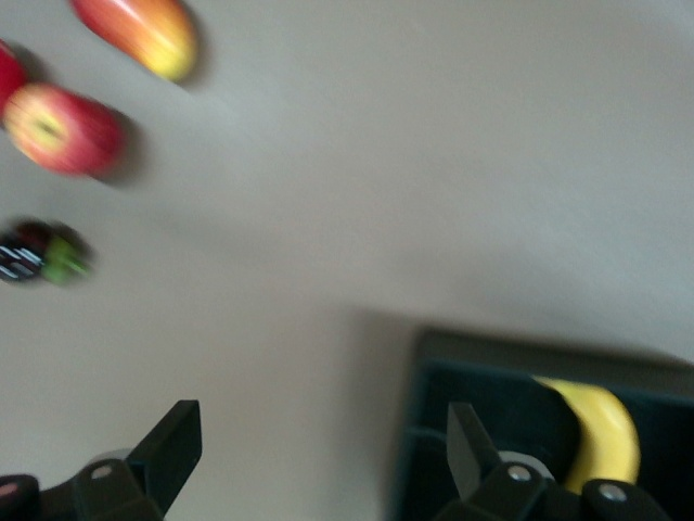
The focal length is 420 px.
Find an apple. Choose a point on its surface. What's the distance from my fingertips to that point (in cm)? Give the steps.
Where the fingertips would meet: pixel (324, 424), depth ≈ 16.4 cm
Apple: pixel (68, 132), depth ≈ 33.4 cm
Ahead = object depth − fingertip depth = 33.4 − 16.4 = 17.0 cm
Right of the fingertips ≈ -21.6 cm
Down from the fingertips ≈ -16.8 cm
Total distance = √(ahead² + right² + down²) = √(17.0² + (-21.6)² + (-16.8)²) = 32.2 cm
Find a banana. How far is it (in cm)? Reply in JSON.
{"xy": [608, 455], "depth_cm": 37.8}
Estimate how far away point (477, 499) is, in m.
0.090
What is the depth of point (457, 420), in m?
0.137
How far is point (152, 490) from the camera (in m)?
0.116
